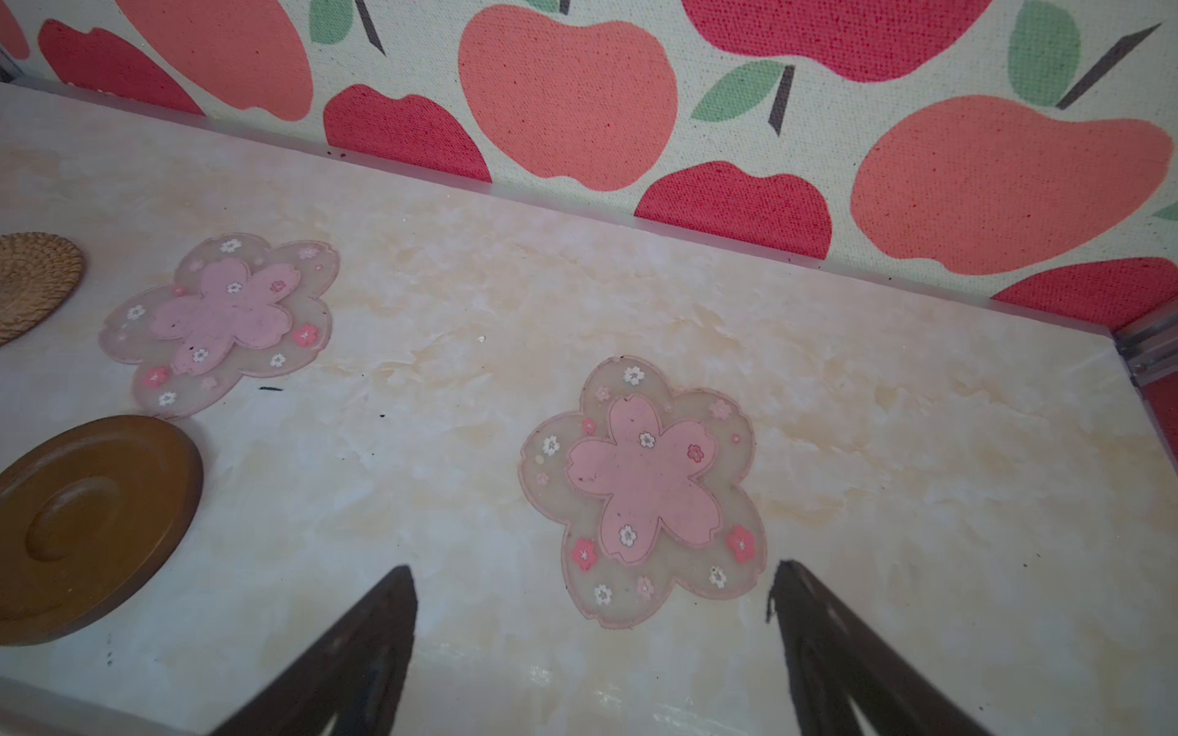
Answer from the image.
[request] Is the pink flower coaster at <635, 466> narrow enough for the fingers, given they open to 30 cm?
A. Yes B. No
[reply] A. Yes
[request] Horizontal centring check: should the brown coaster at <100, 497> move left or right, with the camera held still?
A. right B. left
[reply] A. right
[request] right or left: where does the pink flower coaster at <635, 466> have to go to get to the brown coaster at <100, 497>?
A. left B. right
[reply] A. left
